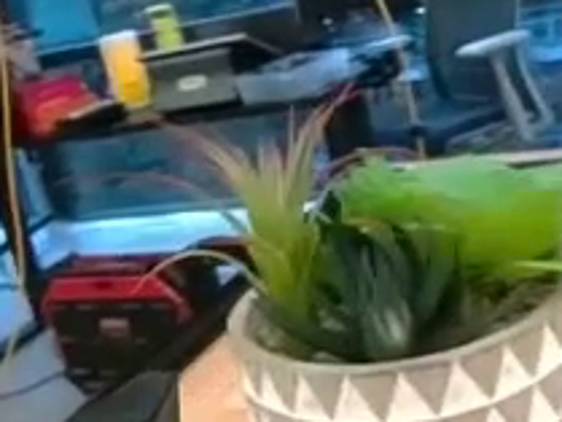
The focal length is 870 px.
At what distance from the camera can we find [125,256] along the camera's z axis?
2605mm

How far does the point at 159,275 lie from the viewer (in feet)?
7.967

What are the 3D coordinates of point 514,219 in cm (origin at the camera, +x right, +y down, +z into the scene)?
(7.7, 0.3, 28.5)

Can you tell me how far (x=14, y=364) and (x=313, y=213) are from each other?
2.871 m

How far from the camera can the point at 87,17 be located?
401.2 cm

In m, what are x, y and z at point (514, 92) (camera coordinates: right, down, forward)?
(0.836, -0.420, 3.117)

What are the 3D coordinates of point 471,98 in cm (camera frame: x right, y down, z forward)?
(70.1, -41.1, 320.7)

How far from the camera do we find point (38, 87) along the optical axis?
2.604 m

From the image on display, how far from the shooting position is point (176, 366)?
602mm

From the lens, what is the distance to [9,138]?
2575 millimetres

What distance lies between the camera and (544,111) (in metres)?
3.184

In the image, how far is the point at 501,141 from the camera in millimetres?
3097

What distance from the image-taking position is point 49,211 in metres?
4.004

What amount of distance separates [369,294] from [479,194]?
0.057 meters

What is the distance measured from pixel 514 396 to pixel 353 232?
0.235ft
